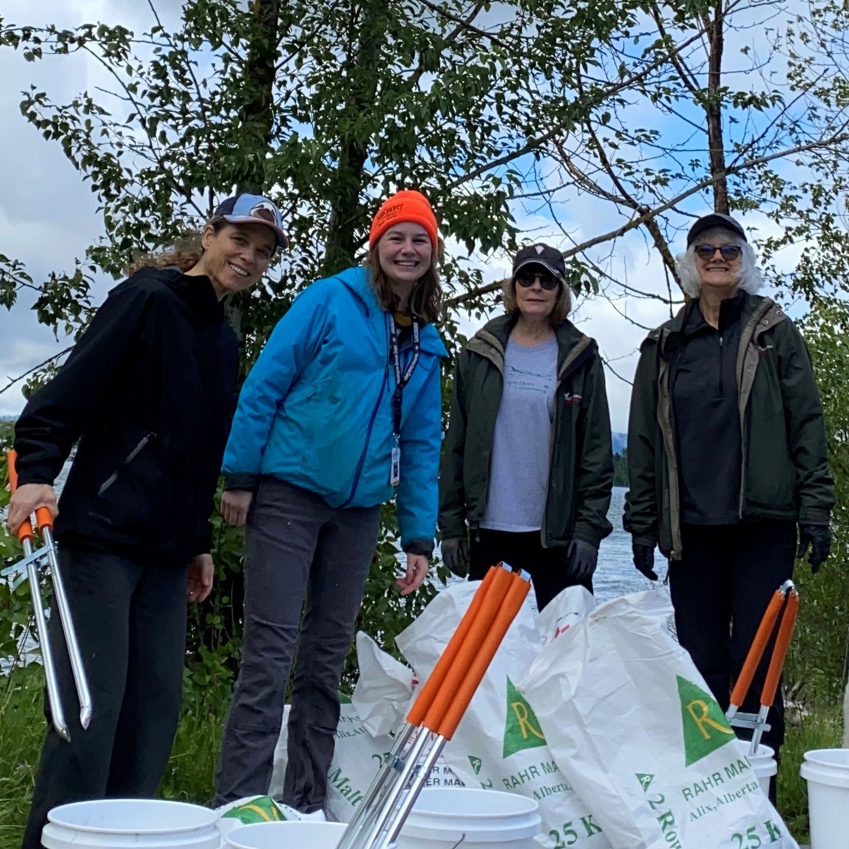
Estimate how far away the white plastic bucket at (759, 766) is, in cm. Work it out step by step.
Edges: (742, 740), (768, 795)
Actual size ≈ 16.9 cm
Size in the image = √((768 − 742)² + (795 − 740)²) = 61 px
Focal length ≈ 1350 px
Depth = focal length × actual size ÷ size in the image = 1350 × 16.9 ÷ 61 = 374.0 cm
